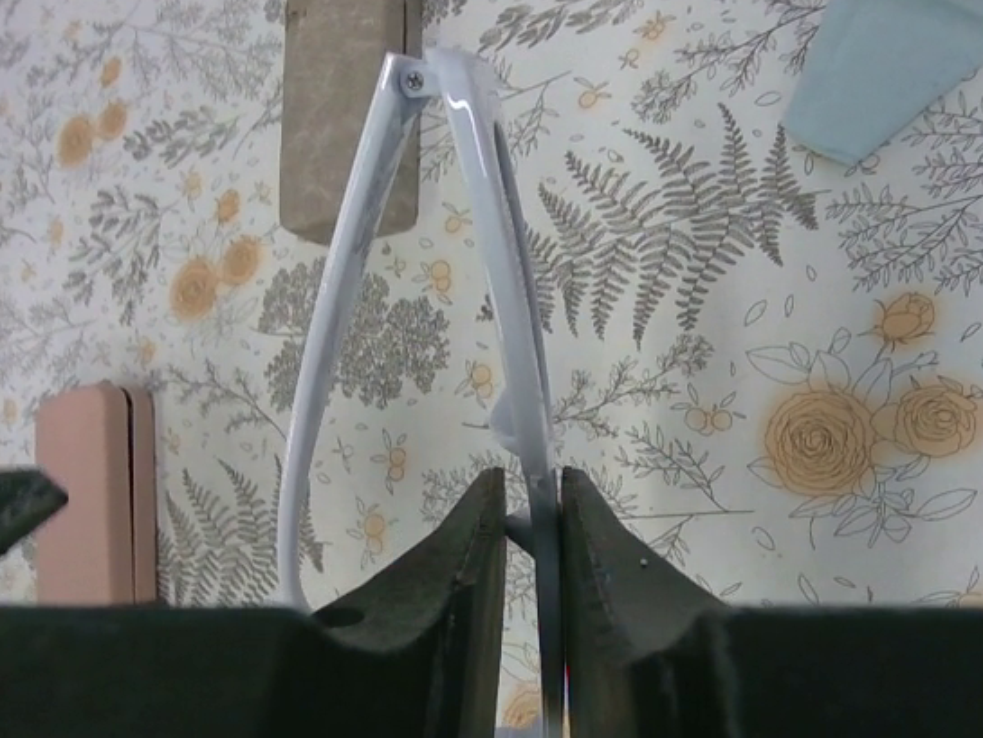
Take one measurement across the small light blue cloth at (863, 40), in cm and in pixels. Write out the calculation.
Physical size ≈ 5.3 cm
Opposite edges: (826, 7), (931, 101)
Apparent size = √((931 - 826)² + (101 - 7)²) = 141 px
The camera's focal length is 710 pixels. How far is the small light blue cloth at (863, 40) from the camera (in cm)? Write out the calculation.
Depth = focal length × physical size / apparent size = 710 × 5.3 / 141 = 26.7 cm
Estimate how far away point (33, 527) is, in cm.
13.7
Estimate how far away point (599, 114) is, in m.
0.329
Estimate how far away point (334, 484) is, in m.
0.369
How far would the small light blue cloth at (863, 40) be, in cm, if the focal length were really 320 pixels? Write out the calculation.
Depth = focal length × physical size / apparent size = 320 × 5.3 / 141 = 12.0 cm
